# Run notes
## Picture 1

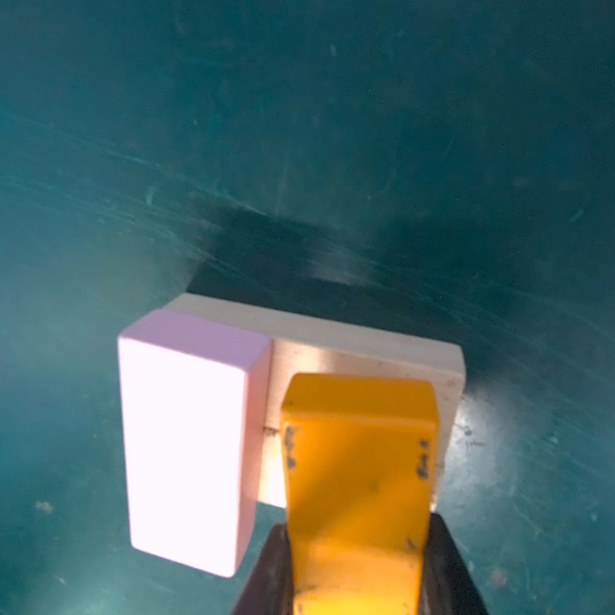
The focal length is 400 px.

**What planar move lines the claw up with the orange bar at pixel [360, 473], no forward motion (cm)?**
0.4 to the right and 3.1 up

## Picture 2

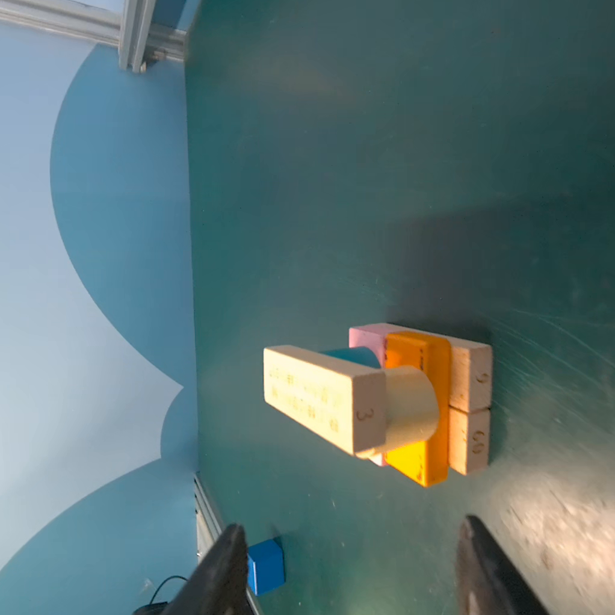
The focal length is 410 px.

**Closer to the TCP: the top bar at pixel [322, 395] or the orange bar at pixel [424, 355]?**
top bar

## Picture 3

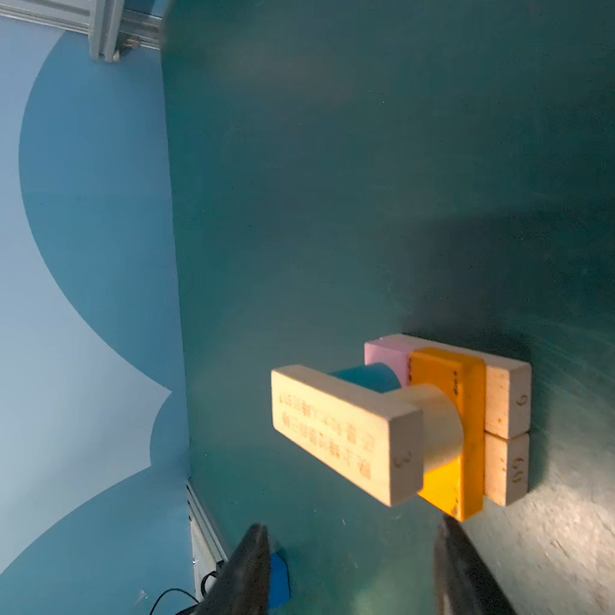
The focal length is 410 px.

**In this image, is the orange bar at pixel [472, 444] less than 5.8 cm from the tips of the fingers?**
No

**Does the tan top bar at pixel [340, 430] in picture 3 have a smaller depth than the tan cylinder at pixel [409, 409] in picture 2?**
Yes

